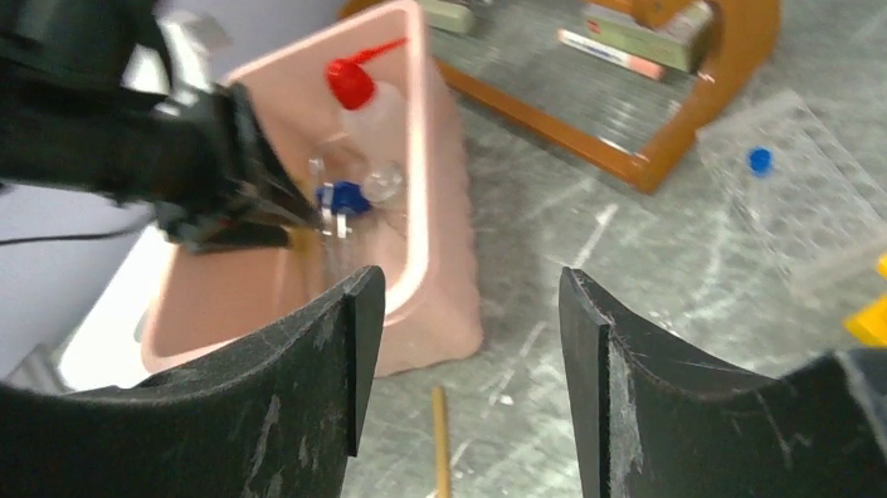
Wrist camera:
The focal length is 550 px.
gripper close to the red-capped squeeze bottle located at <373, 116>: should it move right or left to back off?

right

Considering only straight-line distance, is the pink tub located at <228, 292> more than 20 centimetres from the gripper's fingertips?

yep

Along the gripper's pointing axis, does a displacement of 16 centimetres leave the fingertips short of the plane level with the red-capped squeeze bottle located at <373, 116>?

yep

